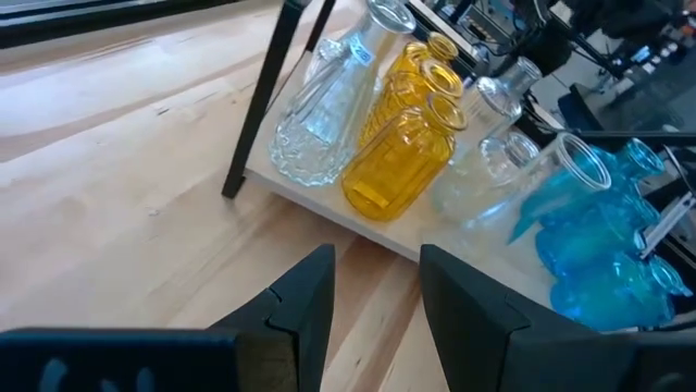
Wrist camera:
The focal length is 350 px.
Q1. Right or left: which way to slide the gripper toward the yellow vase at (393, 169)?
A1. Looks like right.

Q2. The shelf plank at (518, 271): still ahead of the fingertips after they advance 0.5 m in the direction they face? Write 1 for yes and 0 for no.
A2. 0

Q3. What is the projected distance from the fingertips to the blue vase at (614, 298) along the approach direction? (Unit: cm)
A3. 17.6 cm forward.

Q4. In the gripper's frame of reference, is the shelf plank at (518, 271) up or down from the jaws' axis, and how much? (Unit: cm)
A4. Go 14.4 cm down.

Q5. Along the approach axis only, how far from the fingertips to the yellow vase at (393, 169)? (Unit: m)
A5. 0.172 m from the fingertips.

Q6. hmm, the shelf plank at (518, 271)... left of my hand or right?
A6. Right, judging by the image.

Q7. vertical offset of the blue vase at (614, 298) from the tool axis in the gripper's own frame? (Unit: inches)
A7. You'd move 5.6 in down.

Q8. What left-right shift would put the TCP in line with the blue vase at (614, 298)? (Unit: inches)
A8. It's 9.2 in right.

